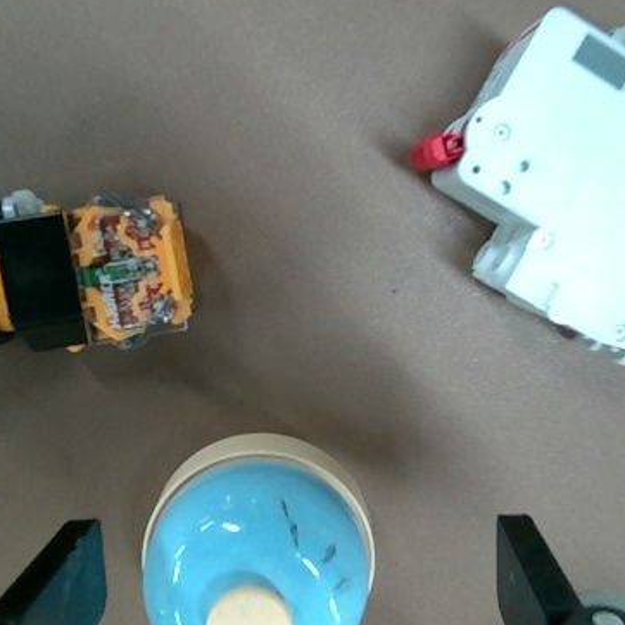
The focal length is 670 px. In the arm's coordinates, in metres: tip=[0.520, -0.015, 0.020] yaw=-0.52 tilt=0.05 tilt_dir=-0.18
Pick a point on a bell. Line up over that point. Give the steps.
Bell: at (258, 577)
Going straight down, the gripper lands at: (300, 529)
Offset right in the picture ~ -0.009 m
Offset up in the picture ~ -0.008 m
Picture right, in the arm's axes = (cos(yaw), sin(yaw)) = (cos(-0.52), sin(-0.52)) = (0.868, -0.497)
Picture up, in the arm's axes = (-sin(yaw), cos(yaw)) = (0.497, 0.868)
Move = offset right * picture right + offset up * picture up = -0.009 * (0.868, -0.497) + (-0.008) * (0.497, 0.868) = (-0.012, -0.002) m
New position = tip + move = (0.520, -0.015) + (-0.012, -0.002) = (0.508, -0.017) m
Distance to move = sqrt((-0.012)**2 + (-0.002)**2) = 0.012 m
Already lined up (within 0.02 m)? 0.012 < 0.02, so yes
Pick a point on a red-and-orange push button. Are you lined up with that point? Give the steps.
Red-and-orange push button: at (4, 287)
Going straight down, the gripper lands at: (300, 529)
Offset right in the picture ~ -0.066 m
Offset up in the picture ~ 0.060 m
Picture right, in the arm's axes = (cos(yaw), sin(yaw)) = (cos(-0.52), sin(-0.52)) = (0.868, -0.497)
Picture up, in the arm's axes = (-sin(yaw), cos(yaw)) = (0.497, 0.868)
Move = offset right * picture right + offset up * picture up = -0.066 * (0.868, -0.497) + 0.060 * (0.497, 0.868) = (-0.027, 0.085) m
New position = tip + move = (0.520, -0.015) + (-0.027, 0.085) = (0.493, 0.070) m
Distance to move = sqrt((-0.027)**2 + 0.085**2) = 0.089 m
Lined up (within 0.02 m)? 0.089 >= 0.02, so no
